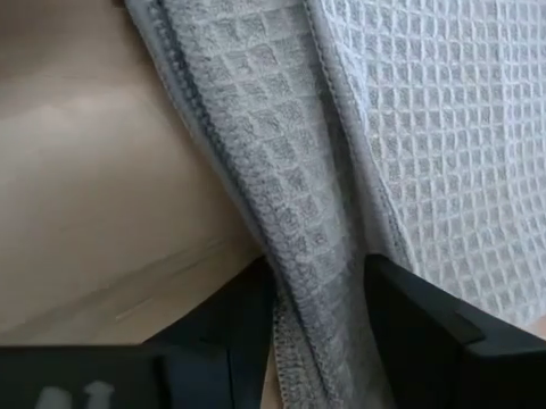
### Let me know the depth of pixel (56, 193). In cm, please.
8.5cm

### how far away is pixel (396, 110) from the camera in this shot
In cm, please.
11.2cm

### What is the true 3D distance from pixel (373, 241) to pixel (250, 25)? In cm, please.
6.9cm

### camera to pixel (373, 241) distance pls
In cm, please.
11.0cm

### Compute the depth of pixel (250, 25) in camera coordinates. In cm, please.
9.2cm

